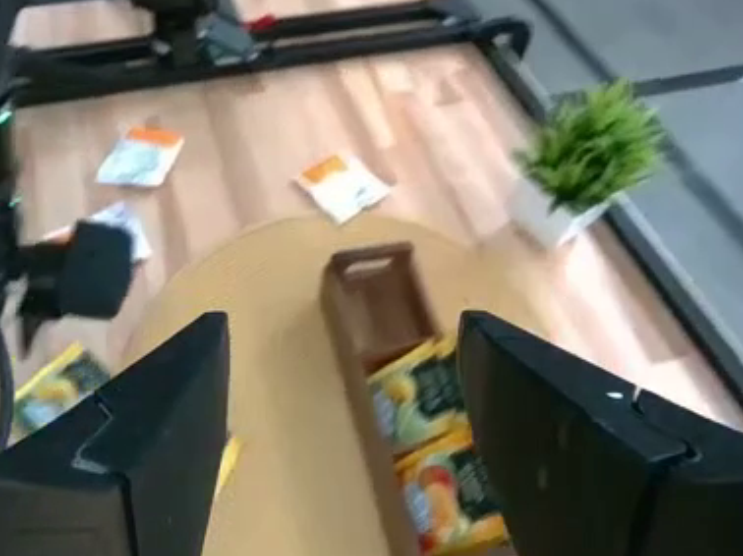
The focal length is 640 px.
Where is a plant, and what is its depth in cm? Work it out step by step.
Location: (594, 156)
Edge pixels: (567, 102), (617, 192)
Apparent size = sqrt((617 - 567)^2 + (192 - 102)^2) = 103 px
Actual size: about 8.6 cm
Distance from the camera = focal length * actual size / apparent size = 640 * 8.6 / 103 = 53.4 cm
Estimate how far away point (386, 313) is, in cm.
52.9
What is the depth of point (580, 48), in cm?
224.8
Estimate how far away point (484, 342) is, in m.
0.102
